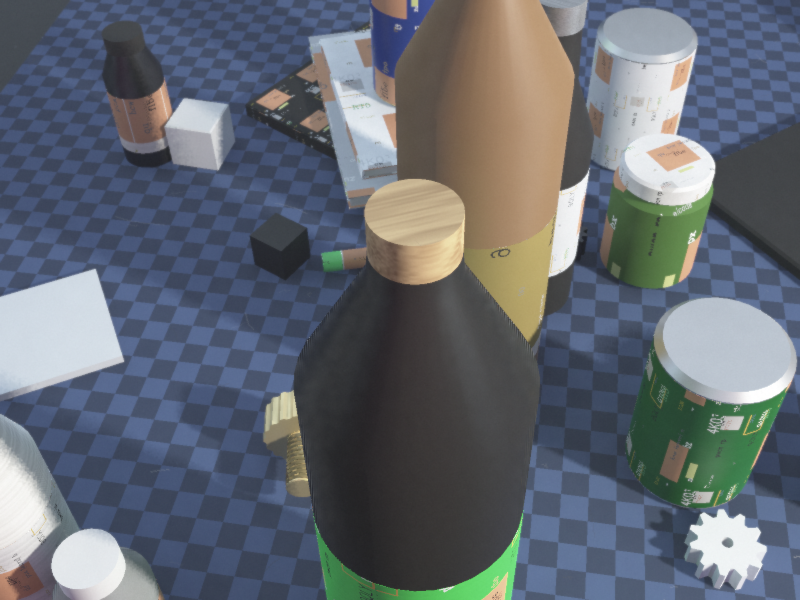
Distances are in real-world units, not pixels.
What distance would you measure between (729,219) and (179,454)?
0.436m

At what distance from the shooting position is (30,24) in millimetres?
2160

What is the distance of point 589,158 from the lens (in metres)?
0.593

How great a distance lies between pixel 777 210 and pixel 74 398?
20.62 inches

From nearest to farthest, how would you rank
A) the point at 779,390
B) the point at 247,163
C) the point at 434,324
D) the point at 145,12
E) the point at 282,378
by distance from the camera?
the point at 434,324 → the point at 779,390 → the point at 282,378 → the point at 247,163 → the point at 145,12

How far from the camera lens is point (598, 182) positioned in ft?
2.536

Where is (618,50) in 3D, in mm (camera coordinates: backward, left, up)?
(-707, -160, 182)

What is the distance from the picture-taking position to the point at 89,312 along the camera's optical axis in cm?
67.8

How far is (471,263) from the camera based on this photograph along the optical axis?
509 millimetres

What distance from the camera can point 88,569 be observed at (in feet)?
1.423

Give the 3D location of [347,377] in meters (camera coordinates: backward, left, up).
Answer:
(-0.313, 0.017, -0.025)

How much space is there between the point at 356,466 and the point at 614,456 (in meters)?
0.316

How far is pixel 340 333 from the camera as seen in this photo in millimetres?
315

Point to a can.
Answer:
(707,400)

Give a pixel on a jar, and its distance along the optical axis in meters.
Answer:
(657, 210), 0.635 meters

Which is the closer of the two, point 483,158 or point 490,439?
point 490,439

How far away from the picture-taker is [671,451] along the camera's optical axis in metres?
0.537

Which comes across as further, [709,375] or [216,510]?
[216,510]

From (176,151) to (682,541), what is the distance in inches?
19.26
